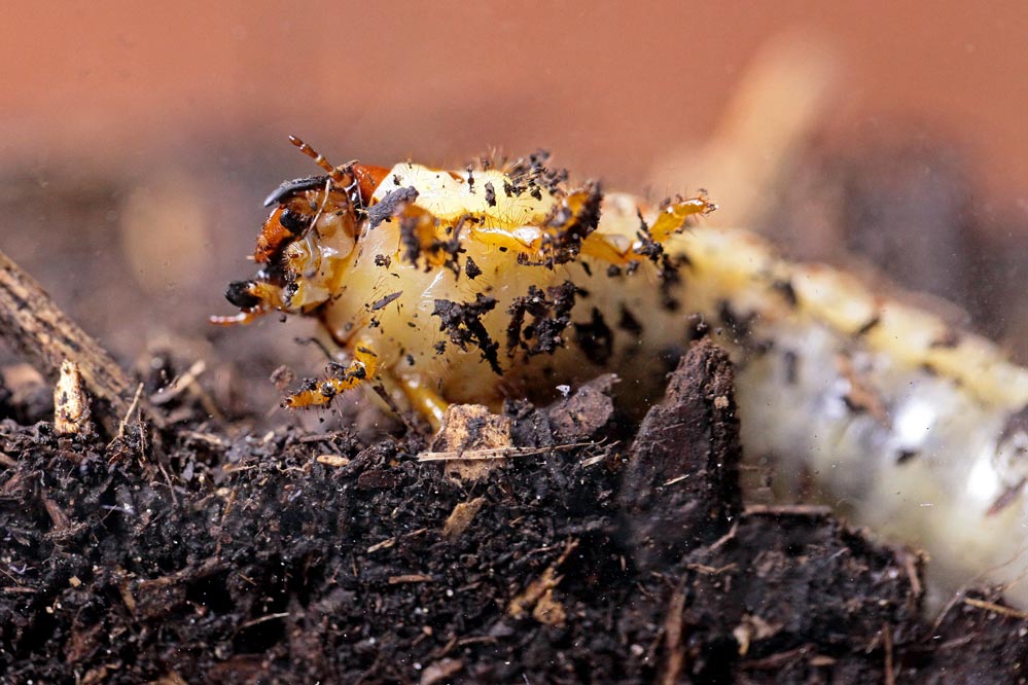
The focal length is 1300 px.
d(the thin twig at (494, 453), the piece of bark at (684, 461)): 1.0 cm
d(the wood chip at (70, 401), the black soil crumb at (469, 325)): 2.4 cm
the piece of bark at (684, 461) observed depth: 7.0 cm
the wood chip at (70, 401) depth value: 7.5 cm
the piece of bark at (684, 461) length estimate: 1.2 cm
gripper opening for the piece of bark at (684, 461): 0.6 cm
